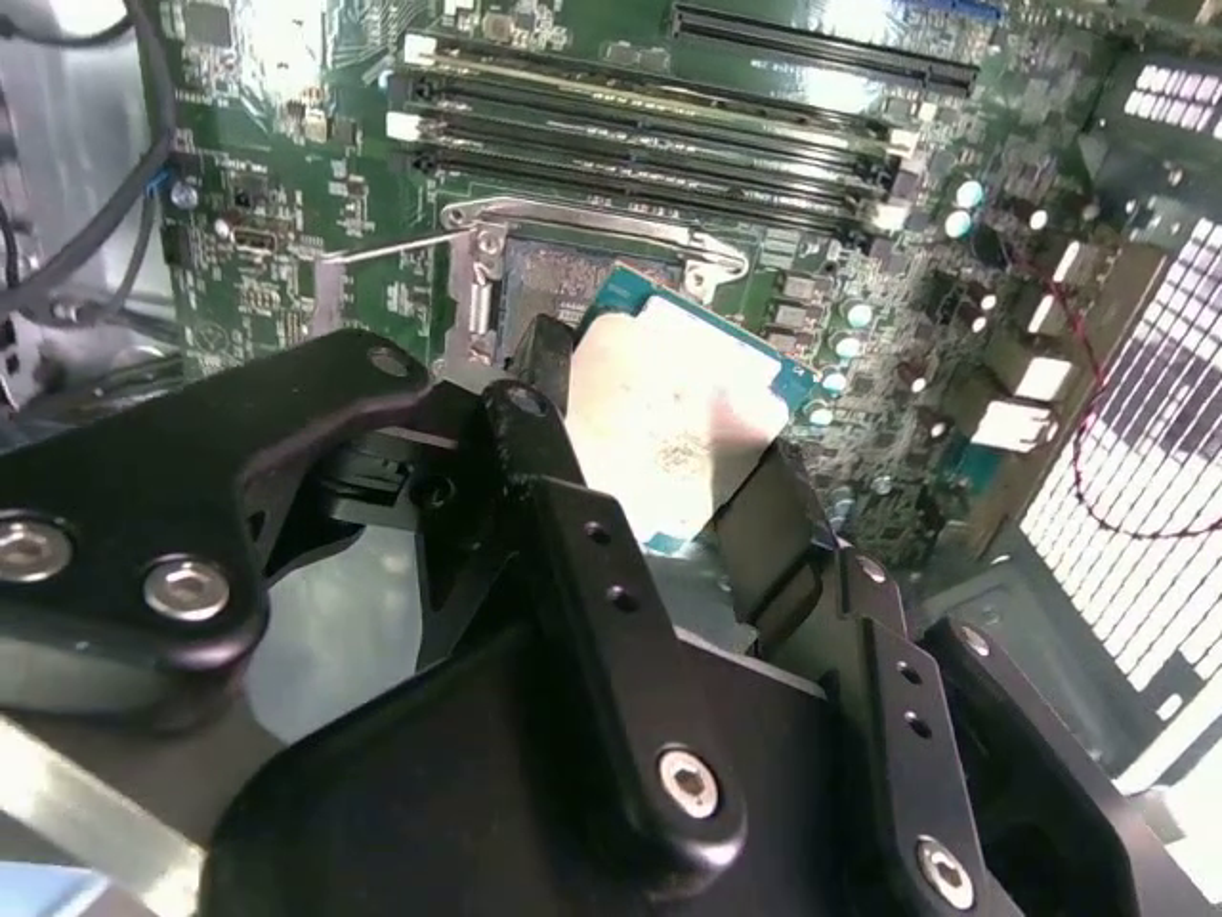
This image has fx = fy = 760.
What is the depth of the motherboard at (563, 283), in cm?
25.6
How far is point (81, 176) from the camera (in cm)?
25.5
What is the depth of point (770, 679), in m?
0.091
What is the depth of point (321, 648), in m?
0.245
